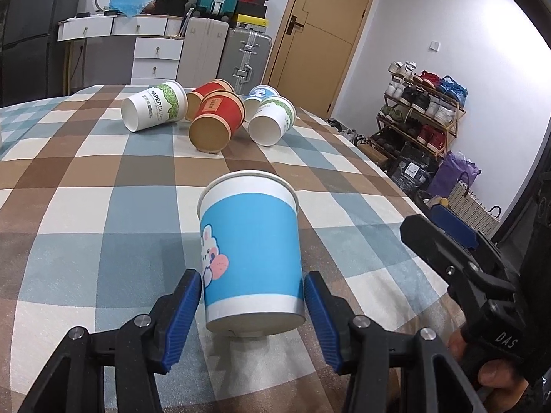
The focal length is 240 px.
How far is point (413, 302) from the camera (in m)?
0.189
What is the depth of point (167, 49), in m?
1.294
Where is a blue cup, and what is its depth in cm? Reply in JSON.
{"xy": [251, 248], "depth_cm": 11.5}
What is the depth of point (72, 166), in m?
0.208
